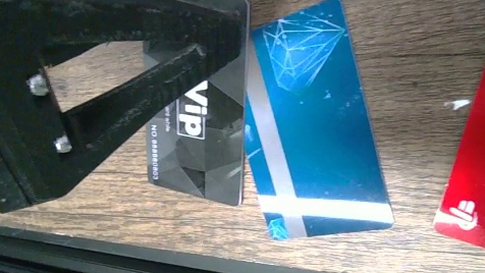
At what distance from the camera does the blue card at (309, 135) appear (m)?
0.154 m
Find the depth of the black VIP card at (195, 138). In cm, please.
17.8 cm
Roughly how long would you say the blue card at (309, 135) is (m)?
0.085 m
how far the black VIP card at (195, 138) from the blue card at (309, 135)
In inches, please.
2.2 in
